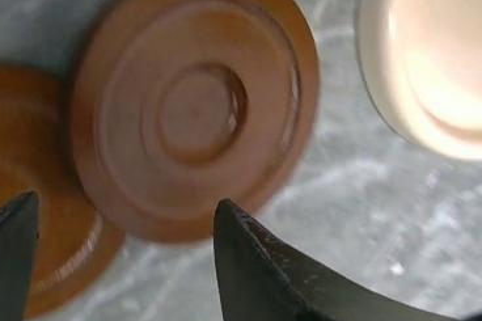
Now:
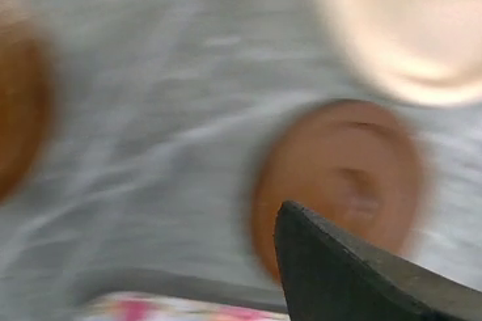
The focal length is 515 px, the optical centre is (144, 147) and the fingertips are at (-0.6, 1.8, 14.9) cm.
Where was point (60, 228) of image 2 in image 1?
[123, 299]
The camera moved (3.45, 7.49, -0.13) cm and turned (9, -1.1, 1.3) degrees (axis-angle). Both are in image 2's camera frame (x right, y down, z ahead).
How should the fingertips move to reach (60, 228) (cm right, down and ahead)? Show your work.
Same point in image 1: (123, 299)
Lens distortion: small
With the camera's turn undone = (123, 299) rotated by (-9, 1.1, -1.3) degrees = (137, 392)
Shift in y = 392 - 228 = 164 px
Pixels from centre = 392 - 147 = 245 px
Depth = (focal length × move down - pixels from centre × move ahead) / shift = (515 × 7.49 - 245 × (-0.13)) / 164 = (3857.35 - (-31.85)) / 164 = 3889.2 / 164 = 23.7 cm
Right of the camera = (x - centre x) × depth / focal length = (60 - 144) × 23.7 / 515 = -3.9 cm
Down from the camera = (y - centre y) × depth / focal length = (228 - 147) × 23.7 / 515 = 3.7 cm
Offset = (right, down, depth) - fingertips = (-3.9, 3.7, 23.7) - (-0.6, 1.8, 14.9) = (-3.3, 1.9, 8.8) cm
Between the fingers? no
